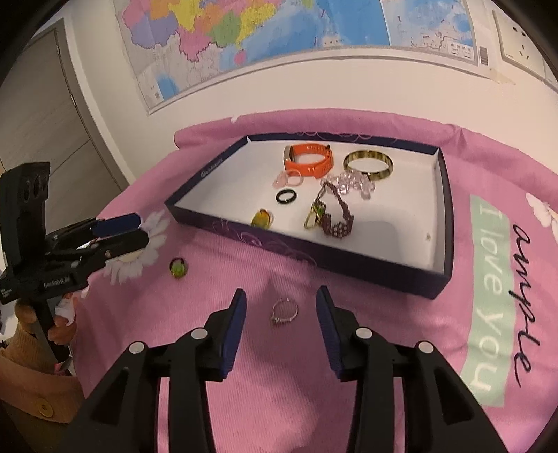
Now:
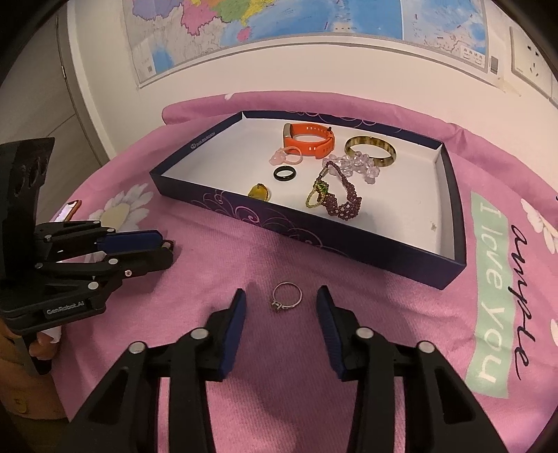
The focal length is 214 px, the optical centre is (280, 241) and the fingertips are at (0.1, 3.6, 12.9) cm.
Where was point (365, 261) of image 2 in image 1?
[357, 276]
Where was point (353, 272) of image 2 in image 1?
[346, 287]
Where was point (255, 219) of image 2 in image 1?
[257, 243]
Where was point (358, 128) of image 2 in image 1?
[356, 142]
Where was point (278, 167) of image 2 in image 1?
[280, 190]
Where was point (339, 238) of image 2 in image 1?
[332, 259]
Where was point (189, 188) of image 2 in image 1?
[200, 217]
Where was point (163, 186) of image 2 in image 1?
[177, 215]
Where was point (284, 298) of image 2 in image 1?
[282, 313]
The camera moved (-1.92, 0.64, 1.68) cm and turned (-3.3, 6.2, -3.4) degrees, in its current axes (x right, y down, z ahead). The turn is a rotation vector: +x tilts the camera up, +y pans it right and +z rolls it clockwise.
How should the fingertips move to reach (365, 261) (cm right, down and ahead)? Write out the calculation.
Match in image 1: (357, 276)
Lens distortion: small
Corrected for the turn = (357, 276) rotated by (3.3, -6.2, 3.4) degrees = (329, 266)
Parallax in x = 329 − 365 = -36 px
Pixels from centre = 329 − 280 = 49 px
Depth = (focal length × move right − pixels from centre × move ahead) / parallax = (214 × (-1.92) − 49 × 1.68) / (-36) = (-410.88 − 82.32) / (-36) = -493.2 / (-36) = 13.7 cm
Right of the camera ≈ 5.8 cm
Down from the camera ≈ 1.4 cm
Offset = (right, down, depth) − fingertips = (5.8, 1.4, 13.7) − (0.1, 3.6, 12.9) = (5.7, -2.2, 0.8) cm
Between the fingers? no
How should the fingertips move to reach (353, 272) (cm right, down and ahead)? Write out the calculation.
Match in image 1: (346, 287)
Lens distortion: small
Corrected for the turn = (346, 287) rotated by (3.3, -6.2, 3.4) degrees = (318, 276)
Parallax in x = 318 − 353 = -35 px
Pixels from centre = 318 − 280 = 38 px
Depth = (focal length × move right − pixels from centre × move ahead) / parallax = (214 × (-1.92) − 38 × 1.68) / (-35) = (-410.88 − 63.84) / (-35) = -474.72 / (-35) = 13.6 cm
Right of the camera ≈ 4.9 cm
Down from the camera ≈ 2.1 cm
Offset = (right, down, depth) − fingertips = (4.9, 2.1, 13.6) − (0.1, 3.6, 12.9) = (4.8, -1.5, 0.7) cm
Between the fingers? maybe
